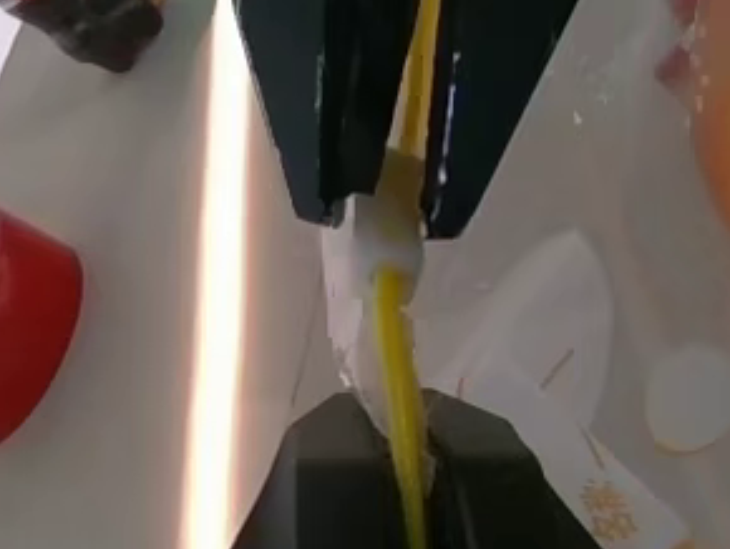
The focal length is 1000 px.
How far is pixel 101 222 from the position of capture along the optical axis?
486 mm

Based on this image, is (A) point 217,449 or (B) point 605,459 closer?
(B) point 605,459

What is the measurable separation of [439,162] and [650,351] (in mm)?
166

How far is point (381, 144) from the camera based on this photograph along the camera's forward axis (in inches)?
3.38

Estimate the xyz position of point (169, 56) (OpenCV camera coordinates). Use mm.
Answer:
(-100, -111, 519)

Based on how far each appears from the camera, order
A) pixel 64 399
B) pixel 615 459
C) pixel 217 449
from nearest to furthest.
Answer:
pixel 615 459
pixel 217 449
pixel 64 399

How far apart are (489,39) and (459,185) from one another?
13mm

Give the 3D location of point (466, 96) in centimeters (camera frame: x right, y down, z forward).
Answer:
(0.8, -1.3, 7.8)

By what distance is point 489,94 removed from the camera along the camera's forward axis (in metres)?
0.078

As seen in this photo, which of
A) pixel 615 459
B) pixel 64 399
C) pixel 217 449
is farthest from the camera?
pixel 64 399

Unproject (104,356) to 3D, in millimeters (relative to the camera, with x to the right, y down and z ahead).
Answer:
(-111, 36, 425)

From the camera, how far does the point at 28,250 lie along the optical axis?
45.3 centimetres

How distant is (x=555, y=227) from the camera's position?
0.275m

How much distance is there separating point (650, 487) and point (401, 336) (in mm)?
156

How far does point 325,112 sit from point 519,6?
0.017 m

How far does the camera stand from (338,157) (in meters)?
0.085

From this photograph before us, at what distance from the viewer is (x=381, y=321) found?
81 millimetres

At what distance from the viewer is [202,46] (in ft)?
1.631

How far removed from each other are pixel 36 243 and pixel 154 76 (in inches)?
4.52

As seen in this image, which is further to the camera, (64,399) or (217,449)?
(64,399)

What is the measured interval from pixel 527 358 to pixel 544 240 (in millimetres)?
34

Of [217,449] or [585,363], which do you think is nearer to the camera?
[585,363]

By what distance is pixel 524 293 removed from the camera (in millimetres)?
271
